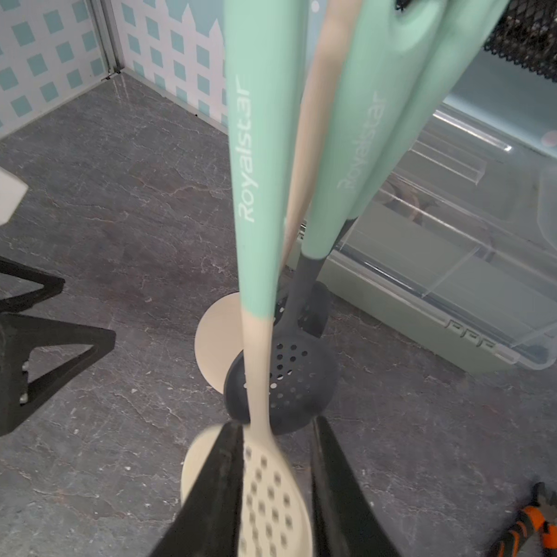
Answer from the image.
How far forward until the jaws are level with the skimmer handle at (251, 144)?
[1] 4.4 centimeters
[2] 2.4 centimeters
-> 2
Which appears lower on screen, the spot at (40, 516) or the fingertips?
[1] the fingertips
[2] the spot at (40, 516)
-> 2
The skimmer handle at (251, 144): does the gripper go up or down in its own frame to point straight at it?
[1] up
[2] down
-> 1
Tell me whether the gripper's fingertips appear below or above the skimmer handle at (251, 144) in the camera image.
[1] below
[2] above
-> 1
